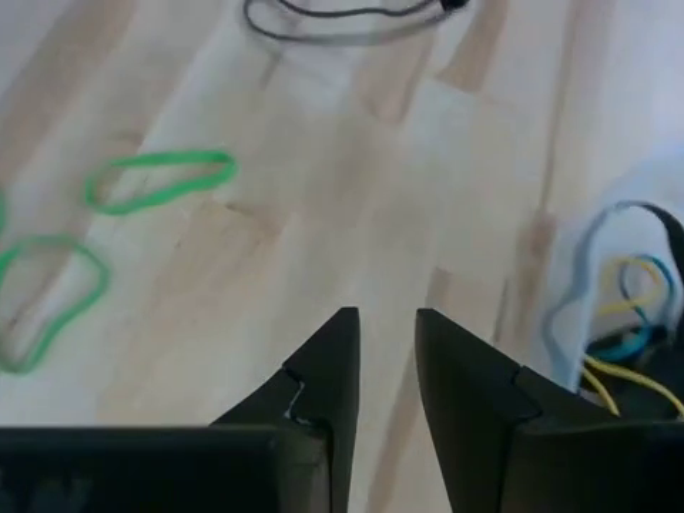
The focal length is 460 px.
Estimate the real-world distance between pixel (244,258) and pixel (170,198). Roughly is fine.
5 cm.

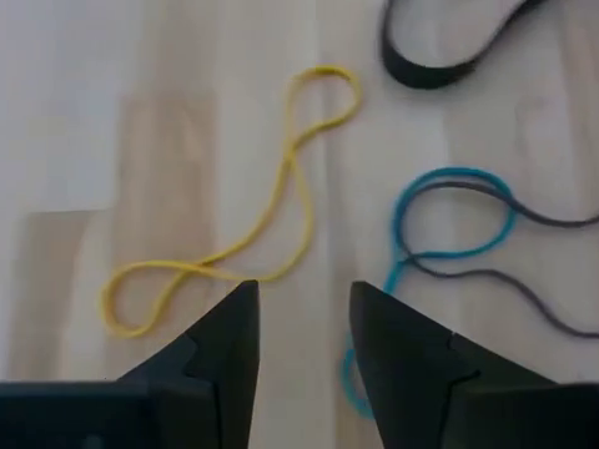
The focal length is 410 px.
Estimate the real-world distance between pixel (316,104) and pixel (296,57). Roughly is fine.
2 cm.

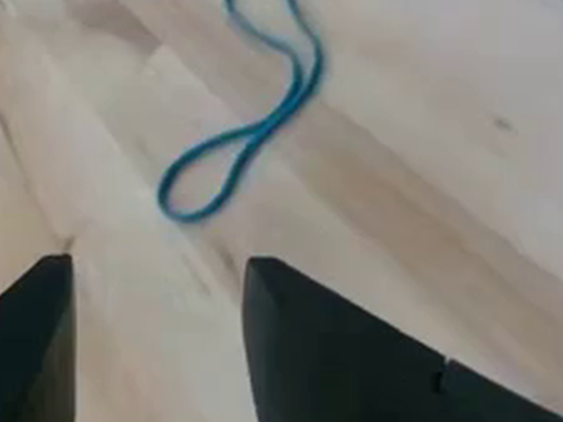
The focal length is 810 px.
Estimate the real-world distance between pixel (246,244) and pixel (107,145). Roughly is fine.
9 cm.

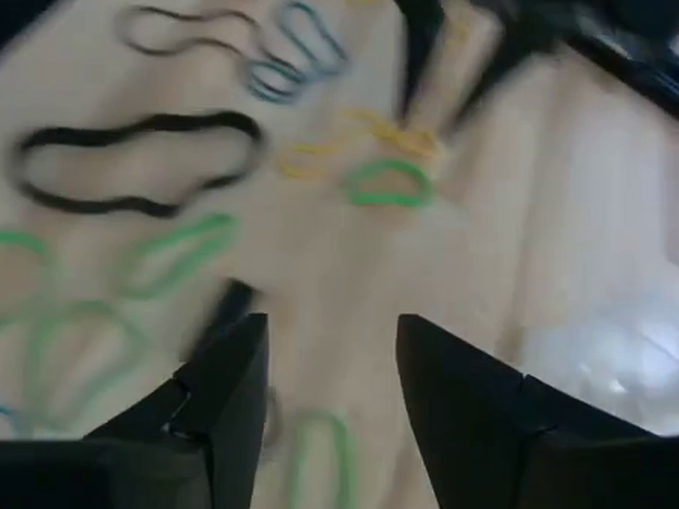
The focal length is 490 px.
Estimate the real-world distance between pixel (75,232) and pixel (232,391). Roughly is fine.
23 cm.

